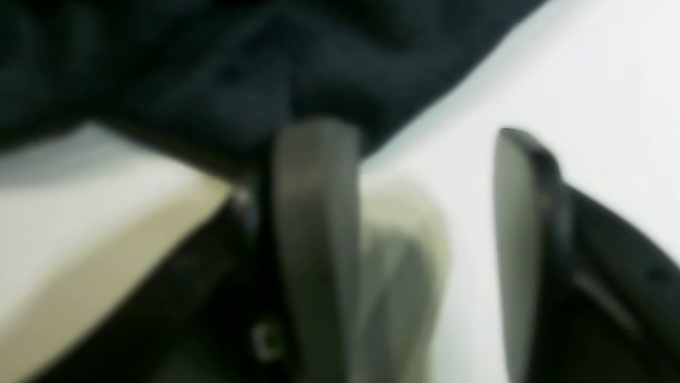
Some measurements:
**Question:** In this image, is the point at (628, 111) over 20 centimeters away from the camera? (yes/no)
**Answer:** No.

